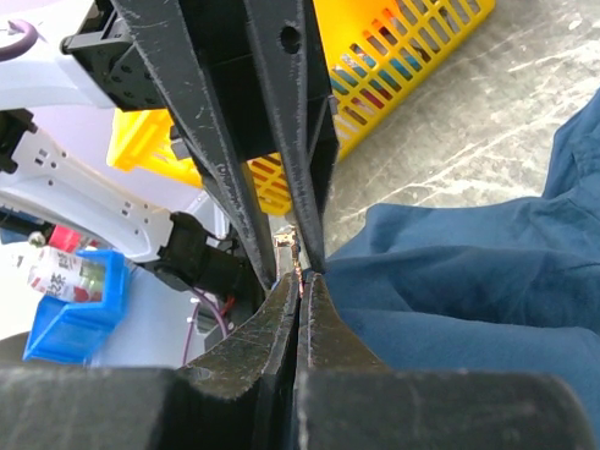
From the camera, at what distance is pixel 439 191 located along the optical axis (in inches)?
18.84

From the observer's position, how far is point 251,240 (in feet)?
0.553

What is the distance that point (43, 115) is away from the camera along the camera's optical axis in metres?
0.817

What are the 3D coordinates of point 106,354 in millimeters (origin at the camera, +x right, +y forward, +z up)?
(-386, 972, -258)

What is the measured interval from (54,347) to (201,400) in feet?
3.623

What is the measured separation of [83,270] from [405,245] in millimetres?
747

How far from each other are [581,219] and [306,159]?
25.8cm

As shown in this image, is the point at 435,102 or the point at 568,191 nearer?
the point at 568,191

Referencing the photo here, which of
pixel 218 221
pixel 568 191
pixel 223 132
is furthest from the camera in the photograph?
pixel 218 221

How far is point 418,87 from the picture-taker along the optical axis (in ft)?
1.883

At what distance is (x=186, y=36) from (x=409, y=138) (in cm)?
41.8

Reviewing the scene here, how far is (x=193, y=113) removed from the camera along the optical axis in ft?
0.553

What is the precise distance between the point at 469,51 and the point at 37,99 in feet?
1.420

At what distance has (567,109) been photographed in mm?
404

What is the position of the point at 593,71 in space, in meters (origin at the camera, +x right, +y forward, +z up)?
(0.252, 0.400, 0.132)

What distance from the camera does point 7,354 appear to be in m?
2.111

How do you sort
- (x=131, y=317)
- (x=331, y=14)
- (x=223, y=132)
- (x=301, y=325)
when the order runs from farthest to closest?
(x=131, y=317) > (x=331, y=14) > (x=223, y=132) > (x=301, y=325)

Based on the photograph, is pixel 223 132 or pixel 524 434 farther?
pixel 223 132

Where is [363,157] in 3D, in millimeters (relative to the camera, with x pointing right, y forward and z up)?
(80, 599, 85)

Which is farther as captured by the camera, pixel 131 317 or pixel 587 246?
pixel 131 317

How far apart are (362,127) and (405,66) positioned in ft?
0.292

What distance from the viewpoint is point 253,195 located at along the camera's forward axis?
0.188 meters

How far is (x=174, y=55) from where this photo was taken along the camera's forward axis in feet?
0.542
